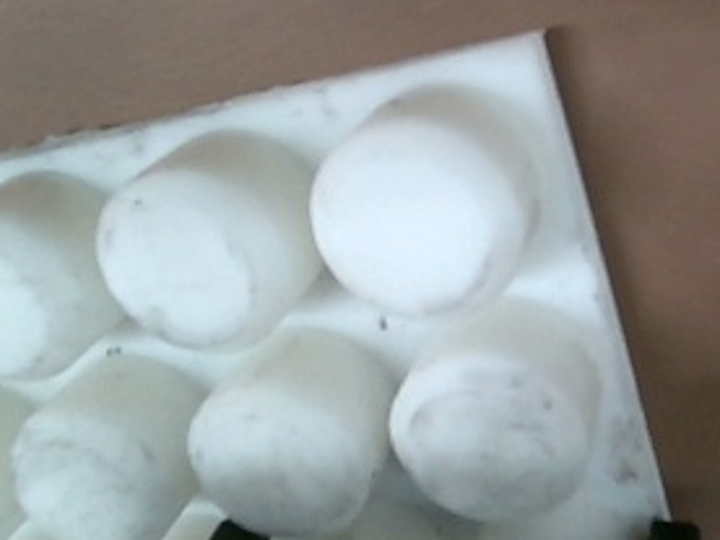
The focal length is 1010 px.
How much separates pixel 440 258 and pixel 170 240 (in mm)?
36

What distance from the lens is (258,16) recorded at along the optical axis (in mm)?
148

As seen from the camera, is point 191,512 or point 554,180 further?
point 191,512

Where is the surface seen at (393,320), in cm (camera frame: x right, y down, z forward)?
(0.5, 0.7, 14.8)

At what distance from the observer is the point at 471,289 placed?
0.405 ft

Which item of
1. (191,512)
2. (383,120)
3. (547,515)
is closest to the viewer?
(383,120)

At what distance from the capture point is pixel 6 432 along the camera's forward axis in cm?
17.4

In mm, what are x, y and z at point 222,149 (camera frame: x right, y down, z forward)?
(-18, -17, 140)

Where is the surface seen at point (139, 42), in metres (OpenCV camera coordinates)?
(-0.032, -0.034, 0.155)

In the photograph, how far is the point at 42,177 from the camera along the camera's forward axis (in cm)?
15.8

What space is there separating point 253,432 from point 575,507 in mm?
48

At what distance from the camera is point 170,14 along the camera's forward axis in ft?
0.498

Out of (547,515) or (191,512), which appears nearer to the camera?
(547,515)

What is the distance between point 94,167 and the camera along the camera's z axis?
0.158 meters

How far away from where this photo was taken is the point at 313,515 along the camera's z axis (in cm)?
14.7

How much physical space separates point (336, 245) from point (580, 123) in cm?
4.1

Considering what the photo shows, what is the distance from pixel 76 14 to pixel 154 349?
0.052m

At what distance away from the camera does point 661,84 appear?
0.440 ft

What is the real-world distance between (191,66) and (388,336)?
0.050 metres

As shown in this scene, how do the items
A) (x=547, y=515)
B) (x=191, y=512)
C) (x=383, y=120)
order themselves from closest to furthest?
(x=383, y=120) → (x=547, y=515) → (x=191, y=512)

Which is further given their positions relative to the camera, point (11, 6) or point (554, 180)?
point (11, 6)

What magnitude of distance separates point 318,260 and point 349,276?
0.66 inches

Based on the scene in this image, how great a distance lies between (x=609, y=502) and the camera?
15.0 cm
